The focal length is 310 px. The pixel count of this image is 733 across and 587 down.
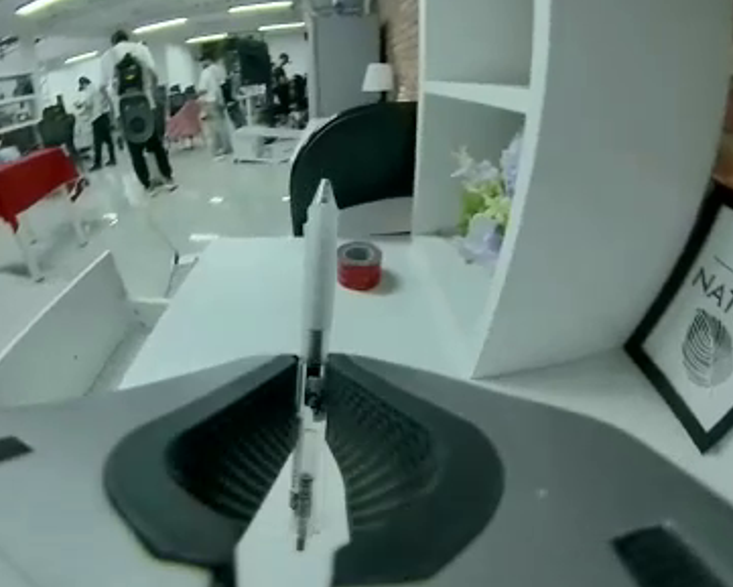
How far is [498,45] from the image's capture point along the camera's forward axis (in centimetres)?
32.5

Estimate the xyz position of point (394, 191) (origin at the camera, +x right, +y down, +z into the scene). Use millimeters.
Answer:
(57, -186, 550)

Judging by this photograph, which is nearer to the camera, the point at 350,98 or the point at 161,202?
the point at 350,98

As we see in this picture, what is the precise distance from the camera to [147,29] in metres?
2.301

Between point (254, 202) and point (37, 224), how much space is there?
88.17 inches

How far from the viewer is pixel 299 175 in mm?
469

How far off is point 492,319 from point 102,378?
0.664 metres

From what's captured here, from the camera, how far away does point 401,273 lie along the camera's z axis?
0.456 meters

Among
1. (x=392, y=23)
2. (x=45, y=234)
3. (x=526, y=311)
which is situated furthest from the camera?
(x=45, y=234)

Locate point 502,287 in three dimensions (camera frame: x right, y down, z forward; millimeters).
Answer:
(107, -2, 241)

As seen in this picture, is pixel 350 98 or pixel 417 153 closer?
pixel 417 153

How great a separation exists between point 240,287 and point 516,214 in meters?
0.361

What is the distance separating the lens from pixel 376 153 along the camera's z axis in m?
0.471

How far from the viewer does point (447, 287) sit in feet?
1.395

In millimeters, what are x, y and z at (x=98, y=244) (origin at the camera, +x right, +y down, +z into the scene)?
(-2001, -246, 1771)

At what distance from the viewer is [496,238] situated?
24.7 centimetres

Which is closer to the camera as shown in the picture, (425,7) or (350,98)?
(425,7)

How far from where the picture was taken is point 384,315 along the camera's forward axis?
1.272ft

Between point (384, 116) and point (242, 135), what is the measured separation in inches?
148.00

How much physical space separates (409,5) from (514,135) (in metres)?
1.481

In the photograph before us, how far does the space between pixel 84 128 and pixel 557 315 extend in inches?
196.51

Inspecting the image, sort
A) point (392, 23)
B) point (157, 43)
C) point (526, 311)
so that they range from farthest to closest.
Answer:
point (157, 43)
point (392, 23)
point (526, 311)

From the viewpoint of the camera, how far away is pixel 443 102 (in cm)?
37.5
